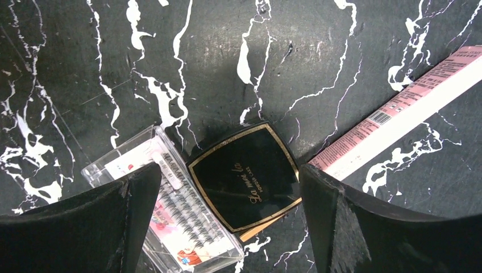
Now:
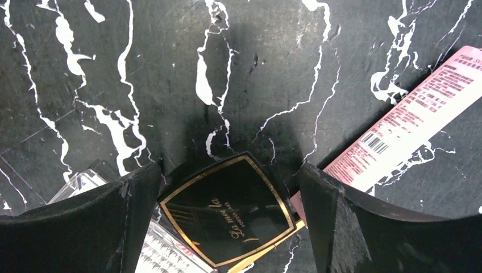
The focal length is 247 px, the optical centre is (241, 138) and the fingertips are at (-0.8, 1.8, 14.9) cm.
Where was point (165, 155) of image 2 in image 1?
[203, 126]
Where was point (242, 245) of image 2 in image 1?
[260, 211]
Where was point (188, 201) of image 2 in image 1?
[213, 164]
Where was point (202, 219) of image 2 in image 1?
[225, 182]
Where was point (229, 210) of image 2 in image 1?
[249, 174]
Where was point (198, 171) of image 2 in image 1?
[224, 137]
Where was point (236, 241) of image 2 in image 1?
[253, 206]
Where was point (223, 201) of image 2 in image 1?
[245, 165]
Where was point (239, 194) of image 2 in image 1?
[259, 159]
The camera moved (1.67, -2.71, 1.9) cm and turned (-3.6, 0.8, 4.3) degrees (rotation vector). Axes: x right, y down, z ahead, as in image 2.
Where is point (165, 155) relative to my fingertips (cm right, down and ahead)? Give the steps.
Same point in image 1: (203, 126)
Lens distortion: small
Without the rotation = (203, 126) rotated by (3.6, -0.8, -4.3) degrees = (198, 113)
Shift in y = 113 − 155 = -42 px
Pixels from centre = 113 − 138 = -25 px
Depth = (focal length × move down − pixels from centre × move ahead) ÷ shift = (247 × (-2.71) − (-25) × 1.9) ÷ (-42) = (-669.37 − (-47.5)) ÷ (-42) = -621.87 ÷ (-42) = 14.8 cm
Right of the camera = (x − centre x) × depth ÷ focal length = (165 − 241) × 14.8 ÷ 247 = -4.6 cm
Down from the camera = (y − centre y) × depth ÷ focal length = (155 − 138) × 14.8 ÷ 247 = 1.0 cm
Offset = (right, down, depth) − fingertips = (-4.6, 1.0, 14.8) − (-0.8, 1.8, 14.9) = (-3.8, -0.8, -0.1) cm
Would closing now pinch that exact spot? maybe
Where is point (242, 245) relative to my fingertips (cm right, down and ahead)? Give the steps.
Same point in image 1: (260, 211)
Lens distortion: small
Without the rotation = (260, 211) rotated by (3.6, -0.8, -4.3) degrees = (261, 193)
Shift in y = 193 − 245 = -52 px
Pixels from centre = 193 − 138 = 55 px
Depth = (focal length × move down − pixels from centre × move ahead) ÷ shift = (247 × (-2.71) − 55 × 1.9) ÷ (-52) = (-669.37 − 104.5) ÷ (-52) = -773.87 ÷ (-52) = 14.9 cm
Right of the camera = (x − centre x) × depth ÷ focal length = (242 − 241) × 14.9 ÷ 247 = 0.1 cm
Down from the camera = (y − centre y) × depth ÷ focal length = (245 − 138) × 14.9 ÷ 247 = 6.5 cm
Offset = (right, down, depth) − fingertips = (0.1, 6.5, 14.9) − (-0.8, 1.8, 14.9) = (0.9, 4.7, 0.0) cm
Would closing now pinch that exact spot? no
